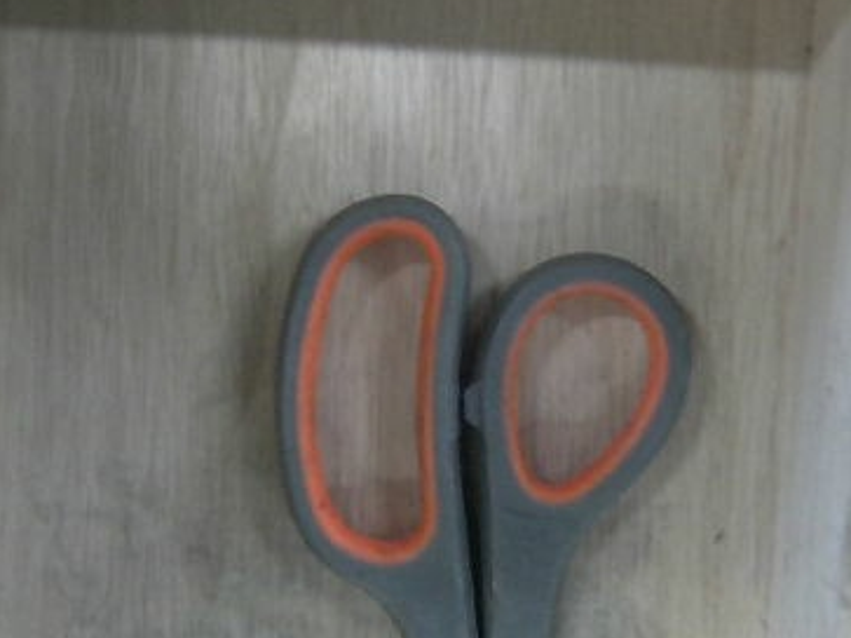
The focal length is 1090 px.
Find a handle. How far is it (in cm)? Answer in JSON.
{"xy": [416, 571], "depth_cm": 20.5}
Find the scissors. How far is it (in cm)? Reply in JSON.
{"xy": [500, 517], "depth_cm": 20.5}
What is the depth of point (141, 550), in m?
0.211
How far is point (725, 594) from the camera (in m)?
0.222
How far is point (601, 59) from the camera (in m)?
0.208
